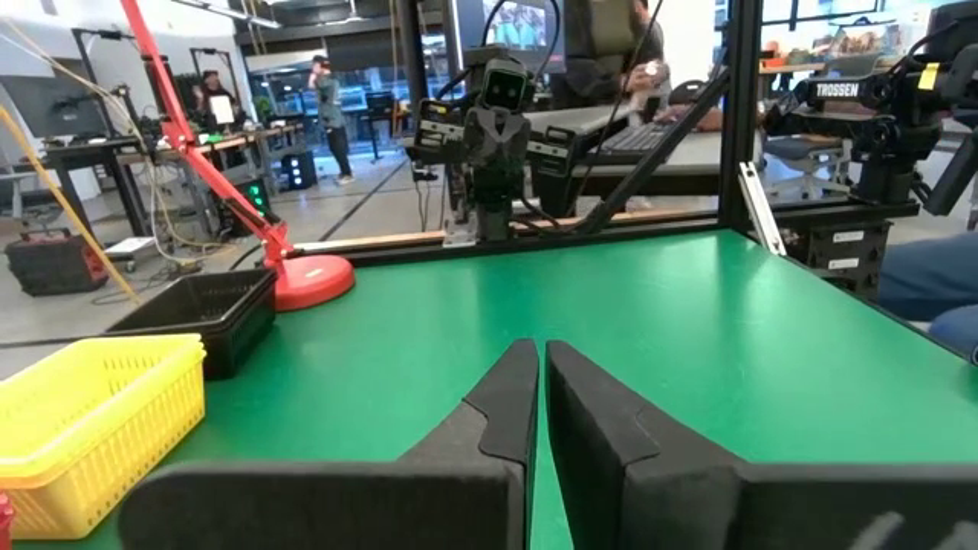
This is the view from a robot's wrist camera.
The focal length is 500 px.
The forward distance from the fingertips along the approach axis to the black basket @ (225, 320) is 31.3 centimeters.
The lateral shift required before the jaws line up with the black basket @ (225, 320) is 25.6 centimeters left.
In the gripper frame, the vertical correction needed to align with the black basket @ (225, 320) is 13.2 centimeters down.
